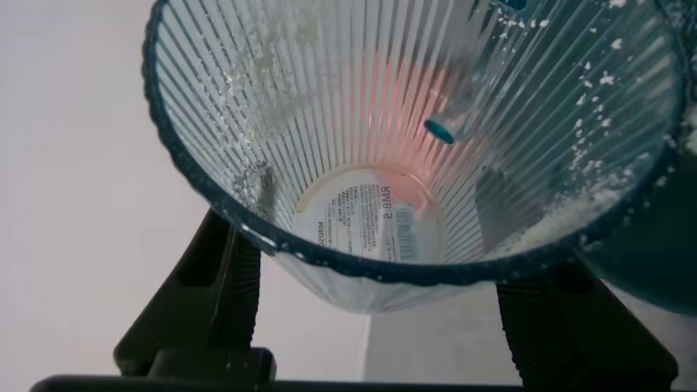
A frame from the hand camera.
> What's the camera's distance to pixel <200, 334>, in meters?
0.071 meters.
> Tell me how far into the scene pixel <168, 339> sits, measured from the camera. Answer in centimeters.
7.1 centimeters.
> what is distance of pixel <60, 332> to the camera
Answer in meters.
0.537 meters.
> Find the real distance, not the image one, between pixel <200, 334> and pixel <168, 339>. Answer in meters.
0.007 meters.
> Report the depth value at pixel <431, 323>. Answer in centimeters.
47.4 centimeters.
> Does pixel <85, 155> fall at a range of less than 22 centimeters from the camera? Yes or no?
No.
